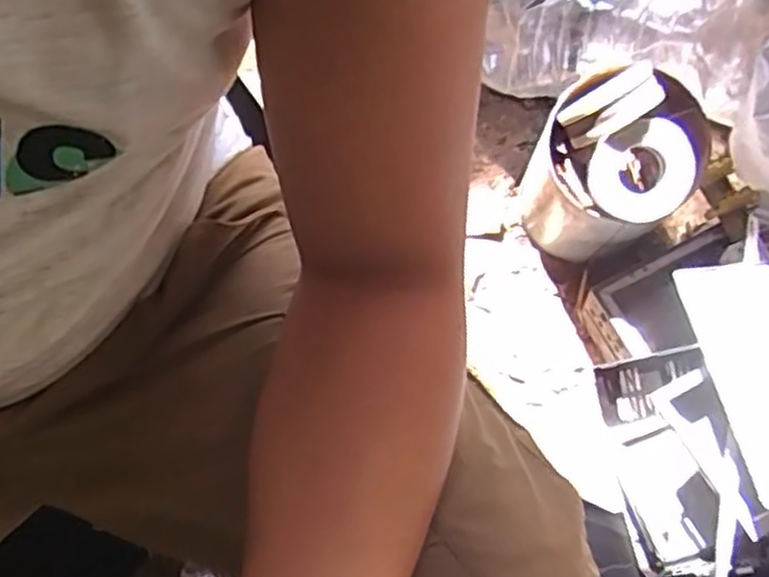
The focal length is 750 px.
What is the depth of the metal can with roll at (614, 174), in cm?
81.4
